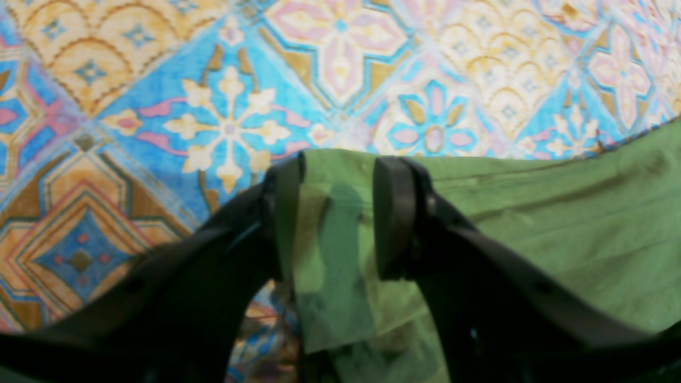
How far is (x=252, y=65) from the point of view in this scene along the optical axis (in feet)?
0.508

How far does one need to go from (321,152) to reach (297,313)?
8.2cm

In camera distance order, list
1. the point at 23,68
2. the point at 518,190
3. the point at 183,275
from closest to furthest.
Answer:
1. the point at 183,275
2. the point at 23,68
3. the point at 518,190

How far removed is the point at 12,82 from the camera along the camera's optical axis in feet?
0.418

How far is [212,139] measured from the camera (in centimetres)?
14.7

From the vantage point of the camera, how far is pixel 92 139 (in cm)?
13.4

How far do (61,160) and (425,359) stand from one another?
7.95 inches

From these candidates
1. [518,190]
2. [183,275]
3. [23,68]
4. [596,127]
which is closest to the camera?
[183,275]

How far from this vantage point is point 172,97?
0.470 ft

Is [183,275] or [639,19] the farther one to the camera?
[639,19]

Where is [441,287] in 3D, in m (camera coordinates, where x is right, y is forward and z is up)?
(0.029, 0.086, -0.028)

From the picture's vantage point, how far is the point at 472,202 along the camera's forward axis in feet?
0.552

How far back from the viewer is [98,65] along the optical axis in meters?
0.136

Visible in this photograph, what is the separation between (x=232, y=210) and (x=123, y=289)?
0.034 metres

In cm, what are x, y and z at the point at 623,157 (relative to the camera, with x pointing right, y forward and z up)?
(21.1, 21.6, 2.8)

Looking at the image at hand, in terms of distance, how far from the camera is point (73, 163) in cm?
13.1

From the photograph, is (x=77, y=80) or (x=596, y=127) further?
(x=596, y=127)

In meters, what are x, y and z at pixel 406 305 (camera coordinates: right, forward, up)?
(0.032, 0.150, -0.058)

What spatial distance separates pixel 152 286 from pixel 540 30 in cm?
27.8

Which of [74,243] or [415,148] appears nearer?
[74,243]

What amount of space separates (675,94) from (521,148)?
7.45 inches

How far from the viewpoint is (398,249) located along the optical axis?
92 mm
